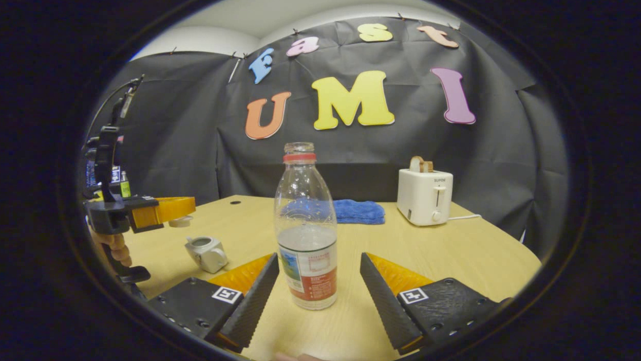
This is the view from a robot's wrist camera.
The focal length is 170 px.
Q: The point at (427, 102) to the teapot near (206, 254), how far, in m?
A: 0.840 m
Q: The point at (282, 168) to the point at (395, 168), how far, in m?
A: 0.553 m
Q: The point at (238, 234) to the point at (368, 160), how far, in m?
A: 0.557 m
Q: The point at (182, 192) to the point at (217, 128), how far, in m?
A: 0.656 m
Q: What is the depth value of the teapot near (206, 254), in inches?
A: 7.9 in
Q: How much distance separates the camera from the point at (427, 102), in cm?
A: 48.7 cm
